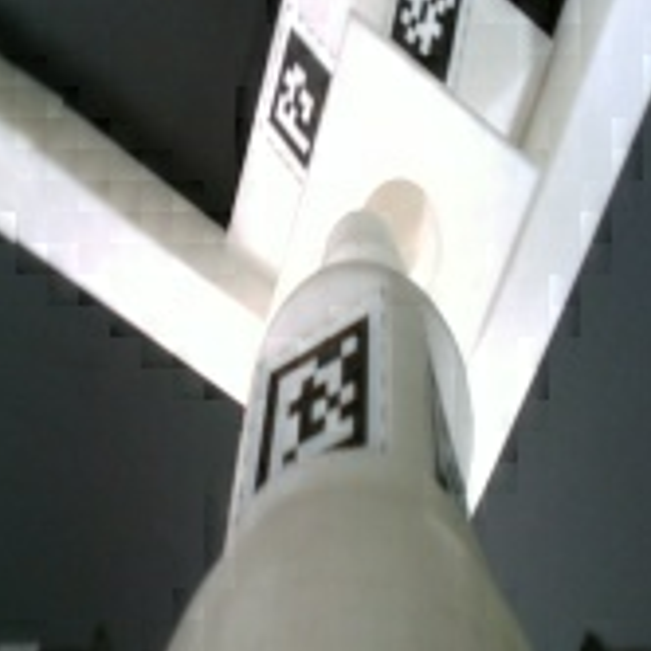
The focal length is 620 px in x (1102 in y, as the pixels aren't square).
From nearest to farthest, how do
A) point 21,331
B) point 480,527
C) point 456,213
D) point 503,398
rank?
point 456,213 → point 503,398 → point 21,331 → point 480,527

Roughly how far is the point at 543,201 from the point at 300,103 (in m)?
0.080

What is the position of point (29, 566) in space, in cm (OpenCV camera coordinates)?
(-12.7, 5.8, 26.0)

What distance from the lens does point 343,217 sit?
0.169 meters

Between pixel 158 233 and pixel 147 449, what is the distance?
75 mm

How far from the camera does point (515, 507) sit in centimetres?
26.3

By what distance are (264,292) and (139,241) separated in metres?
0.045

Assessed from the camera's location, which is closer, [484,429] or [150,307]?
[150,307]

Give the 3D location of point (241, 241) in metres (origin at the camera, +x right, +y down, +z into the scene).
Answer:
(-0.030, -0.017, 0.222)

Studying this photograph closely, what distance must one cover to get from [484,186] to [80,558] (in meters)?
0.190

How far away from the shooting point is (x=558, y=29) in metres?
0.211

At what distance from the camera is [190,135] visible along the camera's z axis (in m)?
0.222

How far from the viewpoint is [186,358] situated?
20.0 cm

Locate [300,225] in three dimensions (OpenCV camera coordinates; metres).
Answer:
(-0.007, -0.015, 0.170)

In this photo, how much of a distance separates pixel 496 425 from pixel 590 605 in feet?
0.315

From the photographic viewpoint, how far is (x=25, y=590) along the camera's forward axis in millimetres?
263

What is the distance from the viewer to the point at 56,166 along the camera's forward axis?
182 millimetres

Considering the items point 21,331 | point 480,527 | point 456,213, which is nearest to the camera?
point 456,213

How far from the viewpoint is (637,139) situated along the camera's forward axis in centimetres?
22.7

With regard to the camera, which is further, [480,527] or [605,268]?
[480,527]

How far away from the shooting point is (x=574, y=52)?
0.198 m

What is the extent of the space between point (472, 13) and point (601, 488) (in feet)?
0.427

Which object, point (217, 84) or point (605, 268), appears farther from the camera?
point (605, 268)
